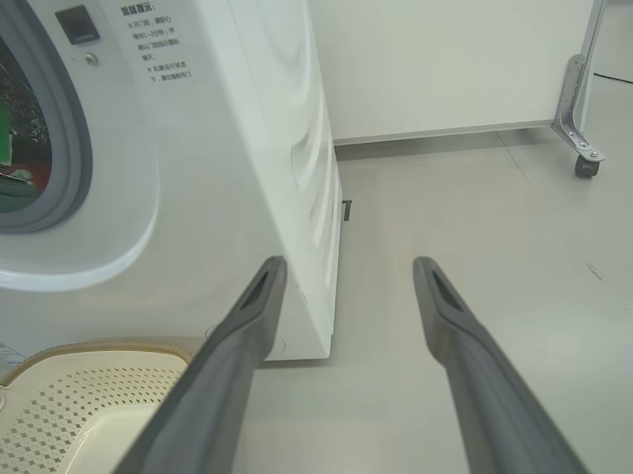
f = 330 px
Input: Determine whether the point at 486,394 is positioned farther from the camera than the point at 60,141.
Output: no
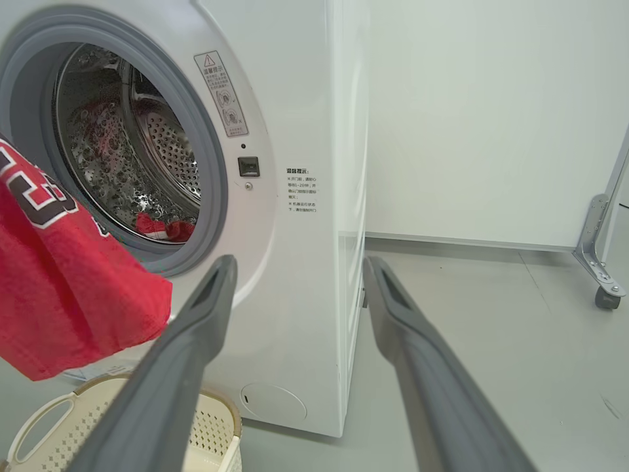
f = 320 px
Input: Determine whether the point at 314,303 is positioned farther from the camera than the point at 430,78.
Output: no
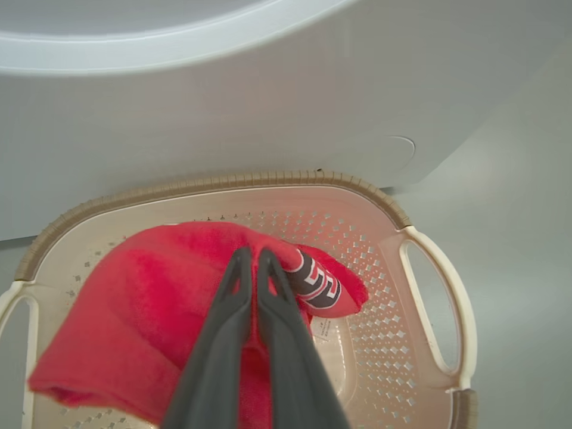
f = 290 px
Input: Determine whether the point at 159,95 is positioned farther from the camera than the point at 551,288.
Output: no
